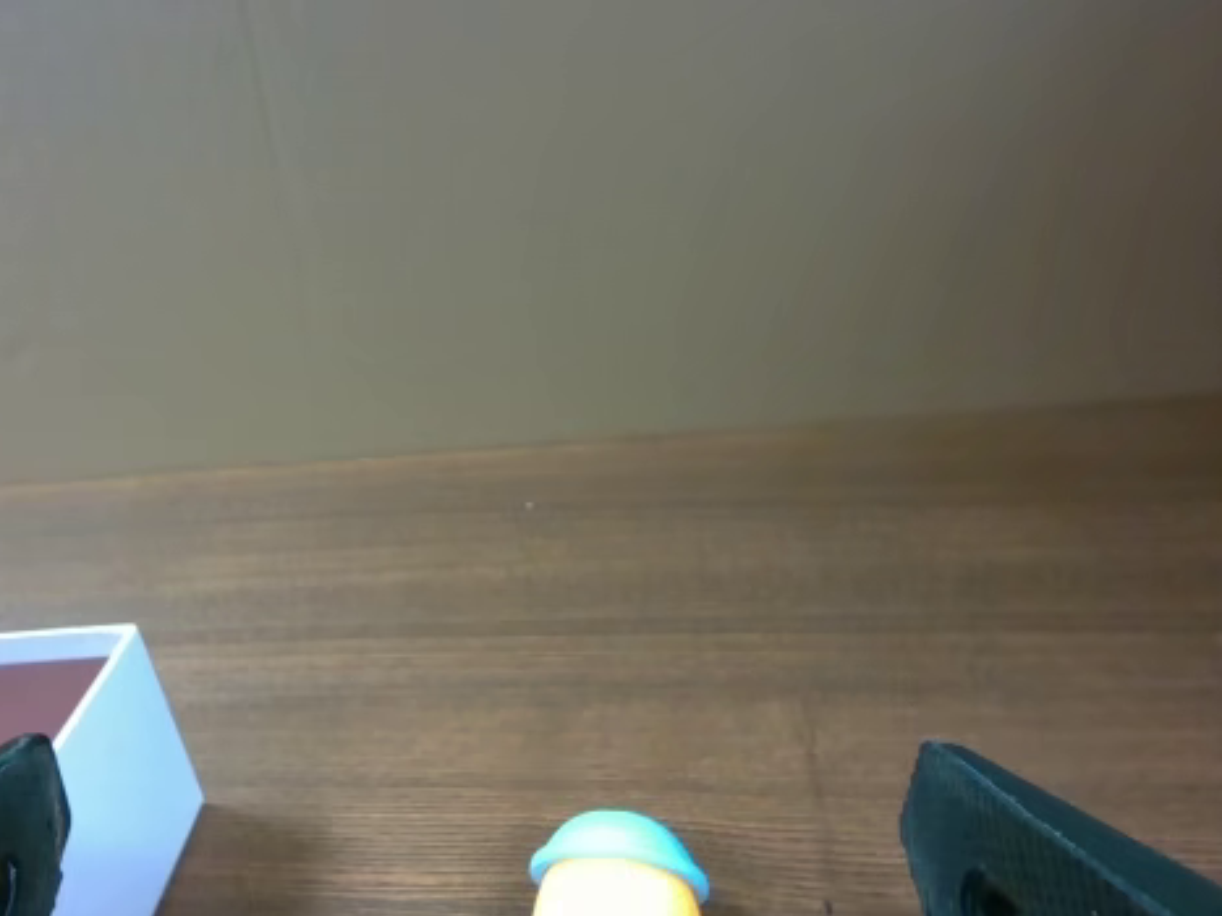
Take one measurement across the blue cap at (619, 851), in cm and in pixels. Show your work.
True span ≈ 4.3 cm
Edge pixels: (548, 843), (691, 859)
Apparent span = √((691 - 548)² + (859 - 843)²) = 144 px
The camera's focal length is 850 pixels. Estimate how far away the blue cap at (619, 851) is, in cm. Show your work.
Distance from the camera = focal length × true span / apparent span = 850 × 4.3 / 144 = 25.4 cm
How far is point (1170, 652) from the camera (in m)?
0.360
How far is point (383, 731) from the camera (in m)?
0.380
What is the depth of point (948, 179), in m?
0.523
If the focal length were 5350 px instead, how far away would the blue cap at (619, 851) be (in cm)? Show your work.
Distance from the camera = focal length × true span / apparent span = 5350 × 4.3 / 144 = 159.8 cm
